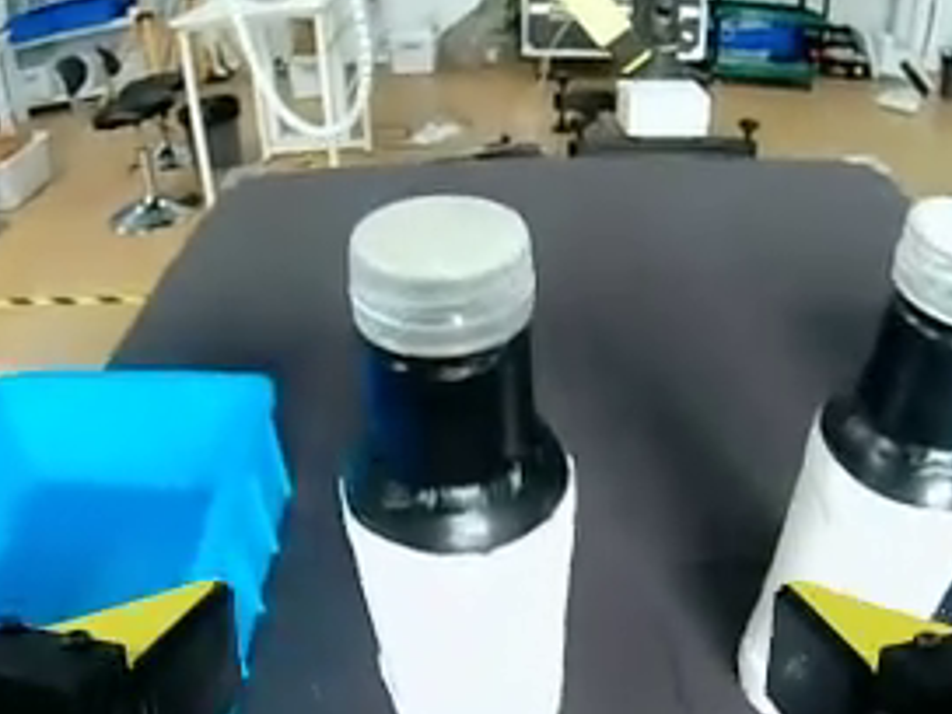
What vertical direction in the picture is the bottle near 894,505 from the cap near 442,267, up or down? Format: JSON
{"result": "down"}

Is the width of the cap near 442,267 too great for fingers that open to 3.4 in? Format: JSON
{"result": false}

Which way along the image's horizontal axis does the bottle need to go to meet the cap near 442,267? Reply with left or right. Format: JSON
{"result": "left"}

